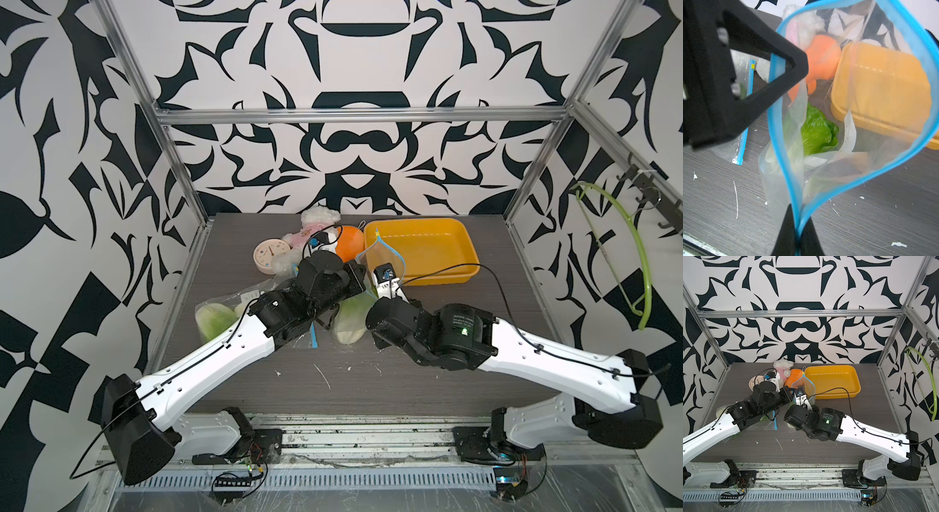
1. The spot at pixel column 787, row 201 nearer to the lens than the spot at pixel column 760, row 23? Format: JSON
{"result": false}
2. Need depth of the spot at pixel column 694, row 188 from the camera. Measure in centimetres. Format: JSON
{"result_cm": 32.4}
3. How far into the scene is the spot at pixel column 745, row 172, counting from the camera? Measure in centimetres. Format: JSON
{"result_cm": 34.8}
